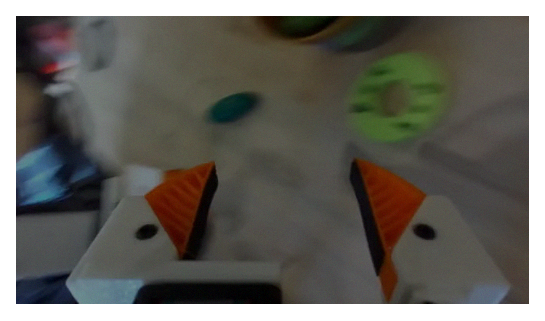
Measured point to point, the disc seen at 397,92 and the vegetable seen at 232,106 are 0.218 m apart.
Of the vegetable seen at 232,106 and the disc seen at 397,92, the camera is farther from the vegetable.
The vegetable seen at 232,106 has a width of 0.038 m.
